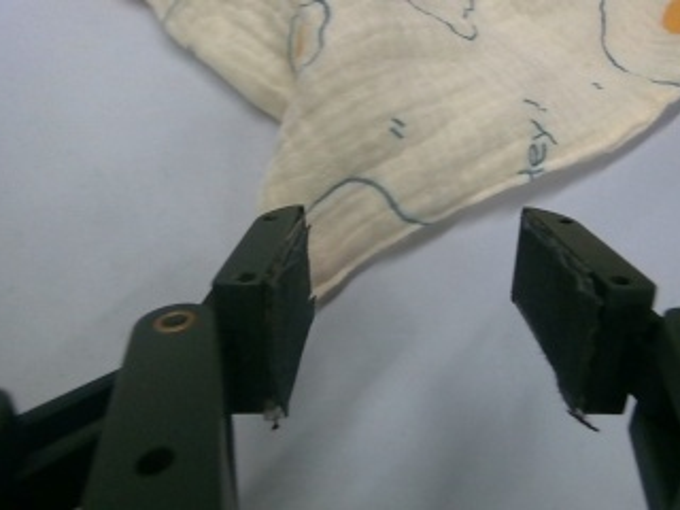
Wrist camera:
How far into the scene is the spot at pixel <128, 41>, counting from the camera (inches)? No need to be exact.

7 in from the camera.

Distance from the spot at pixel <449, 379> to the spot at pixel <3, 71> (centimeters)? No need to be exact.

Around 18 cm, point to point.

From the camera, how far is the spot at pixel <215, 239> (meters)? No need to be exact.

Looks like 0.14 m.

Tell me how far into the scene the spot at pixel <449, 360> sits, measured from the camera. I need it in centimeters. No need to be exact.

It's roughly 13 cm from the lens.

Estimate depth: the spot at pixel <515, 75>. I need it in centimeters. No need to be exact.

16 cm, roughly.

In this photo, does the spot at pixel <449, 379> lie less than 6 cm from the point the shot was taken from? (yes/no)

no

